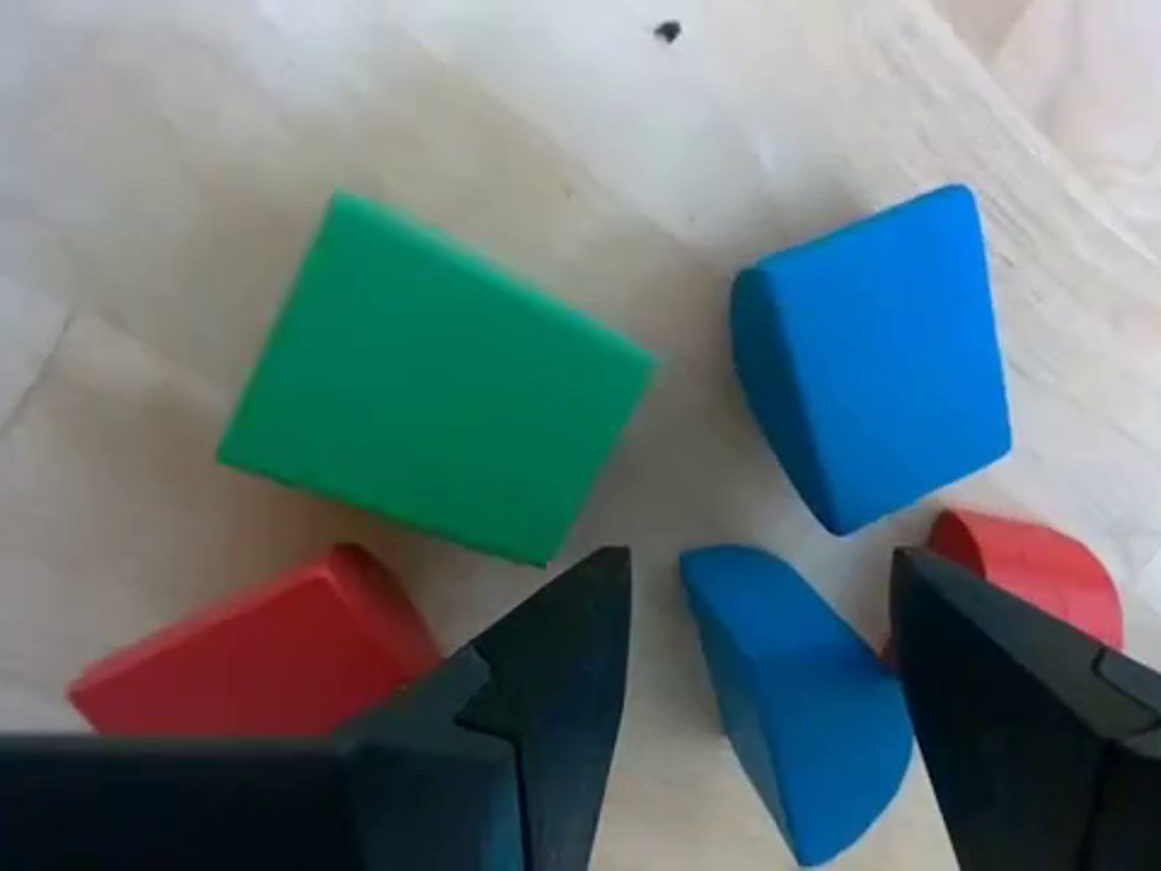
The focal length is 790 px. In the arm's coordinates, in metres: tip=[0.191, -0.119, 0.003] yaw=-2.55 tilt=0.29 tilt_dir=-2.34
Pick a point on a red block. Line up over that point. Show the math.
Red block: pixel (281, 661)
Where the gripper would land: (727, 535)
Error right in the picture ≈ -0.060 m
Error up in the picture ≈ 0.000 m
Picture right, in the arm's axes = (cos(yaw), sin(yaw)) = (cos(-2.55), sin(-2.55)) = (-0.830, -0.558)
Picture up, in the arm's axes = (-sin(yaw), cos(yaw)) = (0.558, -0.830)
Move = error right × picture right + error up × picture up = -0.060 × (-0.830, -0.558) + 0.000 × (0.558, -0.830) = (0.050, 0.033) m
Goal = tip + move = (0.191, -0.119) + (0.050, 0.033) = (0.241, -0.086) m
Length of the move = √(0.050² + 0.033²) = 0.060 m
Already lined up (within 0.02 m)? 0.060 ≥ 0.02, so no
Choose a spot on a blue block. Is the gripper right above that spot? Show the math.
Blue block: pixel (862, 310)
Where the gripper would land: (727, 535)
Error right in the picture ≈ 0.011 m
Error up in the picture ≈ 0.037 m
Picture right, in the arm's axes = (cos(yaw), sin(yaw)) = (cos(-2.55), sin(-2.55)) = (-0.830, -0.558)
Picture up, in the arm's axes = (-sin(yaw), cos(yaw)) = (0.558, -0.830)
Move = error right × picture right + error up × picture up = 0.011 × (-0.830, -0.558) + 0.037 × (0.558, -0.830) = (0.012, -0.037) m
Goal = tip + move = (0.191, -0.119) + (0.012, -0.037) = (0.203, -0.156) m
Length of the move = √(0.012² + (-0.037)²) = 0.039 m
Lined up (within 0.02 m)? 0.039 ≥ 0.02, so no
